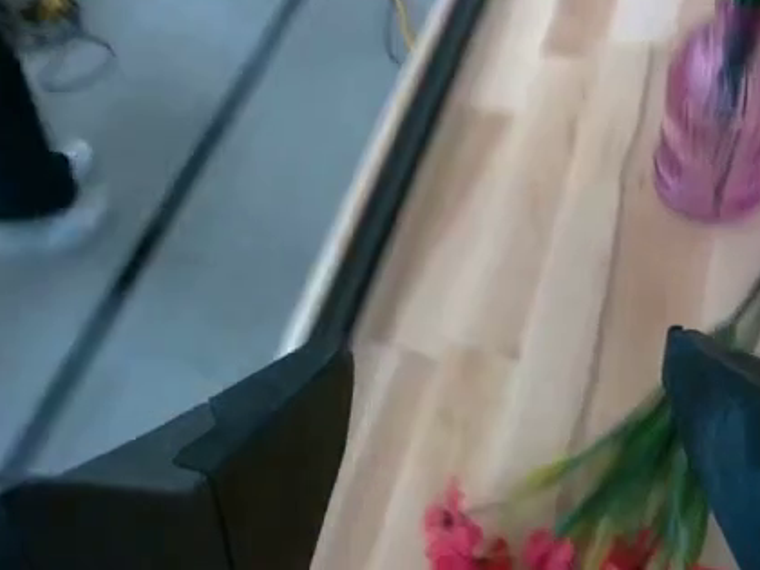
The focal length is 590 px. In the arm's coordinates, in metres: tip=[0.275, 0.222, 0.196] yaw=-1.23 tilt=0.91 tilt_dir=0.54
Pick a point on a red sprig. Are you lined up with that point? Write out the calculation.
Red sprig: at (646, 460)
Going straight down, the gripper lands at: (588, 493)
Error right in the image ≈ 0.027 m
Error up in the image ≈ 0.011 m
Image right, in the arm's axes = (cos(yaw), sin(yaw)) = (cos(-1.23), sin(-1.23)) = (0.334, -0.942)
Image up, in the arm's axes = (-sin(yaw), cos(yaw)) = (0.942, 0.334)
Move = error right * image right + error up * image up = 0.027 * (0.334, -0.942) + 0.011 * (0.942, 0.334) = (0.019, -0.022) m
New position = tip + move = (0.275, 0.222) + (0.019, -0.022) = (0.294, 0.200) m
Distance to move = sqrt(0.019^2 + (-0.022)^2) = 0.029 m
Lined up (within 0.02 m)? 0.029 >= 0.02, so no
